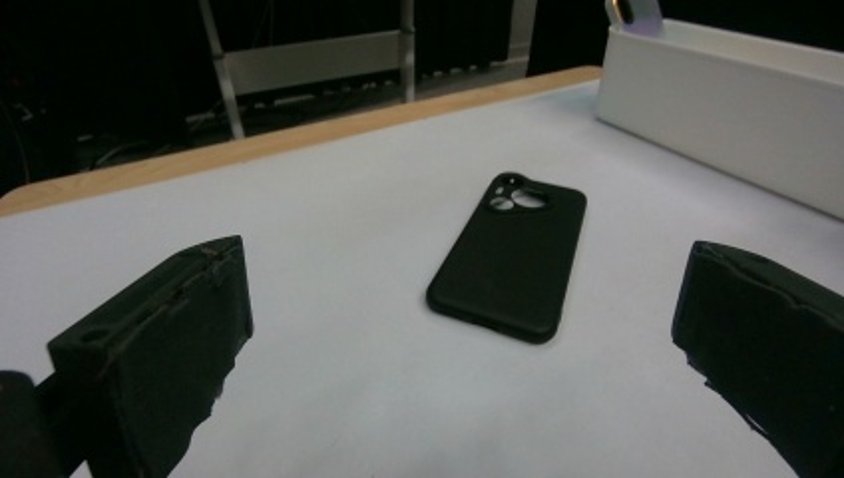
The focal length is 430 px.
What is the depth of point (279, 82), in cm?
164.6
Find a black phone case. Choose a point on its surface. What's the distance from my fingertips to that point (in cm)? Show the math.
Where the fingertips would meet: at (458, 268), depth ≈ 11.4 cm
Black phone case: at (500, 283), depth ≈ 26.1 cm
Forward = object depth - fingertip depth = 26.1 - 11.4 = 14.7 cm
Right of the fingertips ≈ 3.8 cm
Down from the fingertips ≈ 1.9 cm
Straight-line distance = sqrt(forward^2 + right^2 + down^2) = sqrt(14.7^2 + 3.8^2 + 1.9^2) = 15.3 cm
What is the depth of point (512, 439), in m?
0.20
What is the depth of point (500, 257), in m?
0.28
